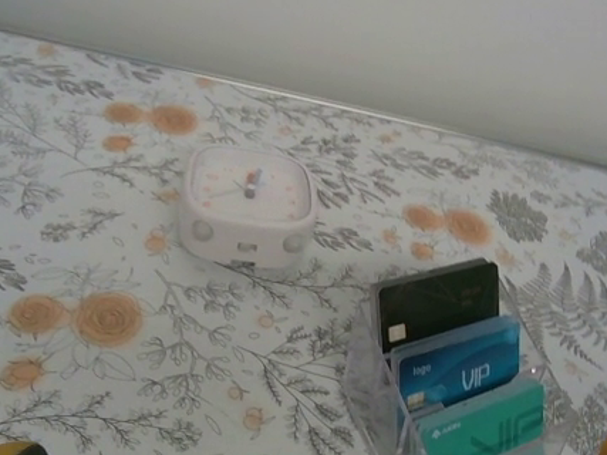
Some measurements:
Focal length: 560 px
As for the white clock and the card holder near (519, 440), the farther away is the white clock.
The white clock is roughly 8.7 cm across.
